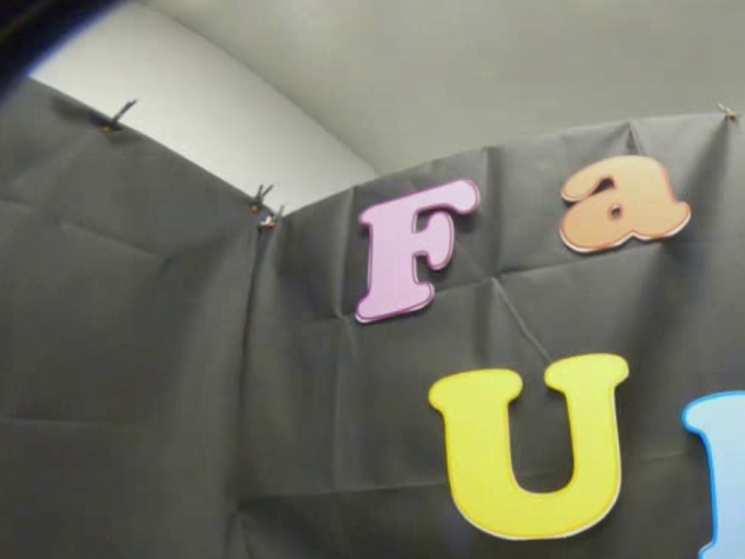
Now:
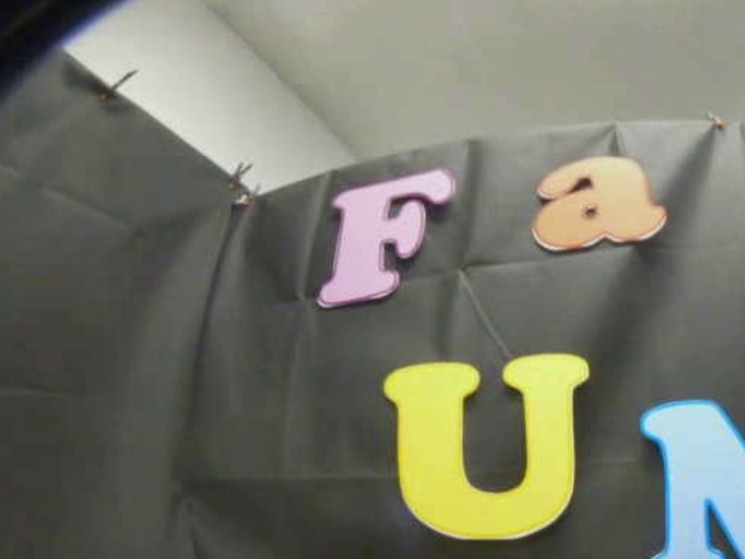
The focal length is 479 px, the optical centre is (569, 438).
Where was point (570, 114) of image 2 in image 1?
[586, 116]
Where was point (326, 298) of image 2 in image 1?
[363, 313]
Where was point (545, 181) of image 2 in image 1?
[568, 183]
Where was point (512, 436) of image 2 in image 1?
[558, 437]
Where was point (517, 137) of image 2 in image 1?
[535, 142]
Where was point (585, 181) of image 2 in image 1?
[606, 181]
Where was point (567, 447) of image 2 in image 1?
[611, 444]
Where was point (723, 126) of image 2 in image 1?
[735, 117]
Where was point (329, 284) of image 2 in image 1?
[365, 300]
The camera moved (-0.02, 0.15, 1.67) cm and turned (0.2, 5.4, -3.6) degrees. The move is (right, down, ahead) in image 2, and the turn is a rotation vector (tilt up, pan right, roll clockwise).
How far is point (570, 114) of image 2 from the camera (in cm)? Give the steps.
Same point in image 1: (586, 116)
Lens distortion: too large to triangulate
Depth by eye: about 198.1 cm
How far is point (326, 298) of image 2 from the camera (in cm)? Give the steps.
Same point in image 1: (363, 313)
Lens distortion: too large to triangulate
Depth by eye: about 88.9 cm
